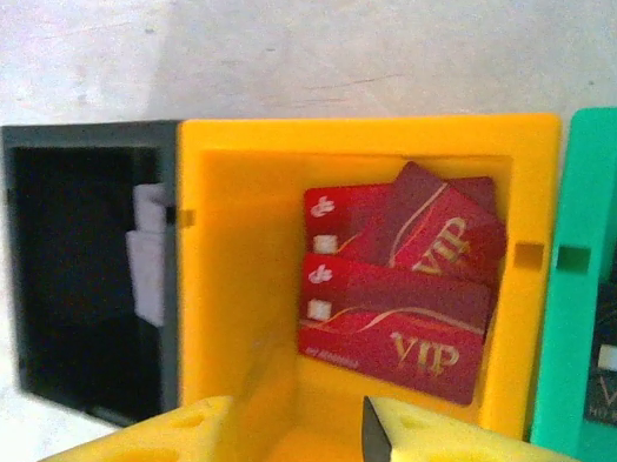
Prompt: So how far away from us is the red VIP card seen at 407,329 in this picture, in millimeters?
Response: 204 mm

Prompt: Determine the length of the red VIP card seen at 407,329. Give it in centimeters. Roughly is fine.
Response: 8 cm

